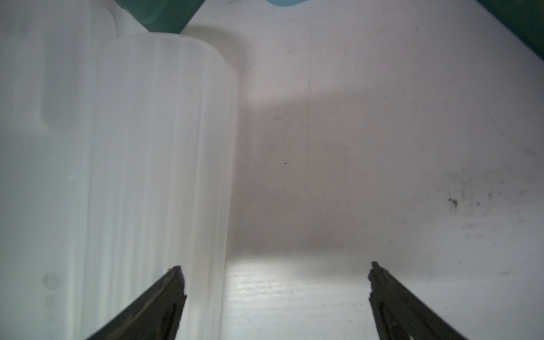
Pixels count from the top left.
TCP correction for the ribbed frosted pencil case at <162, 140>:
Left: 6.8 cm / up: 5.0 cm.
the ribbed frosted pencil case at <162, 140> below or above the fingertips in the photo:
Above.
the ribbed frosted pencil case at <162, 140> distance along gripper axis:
4.8 cm.
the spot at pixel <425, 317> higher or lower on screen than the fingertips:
Lower.
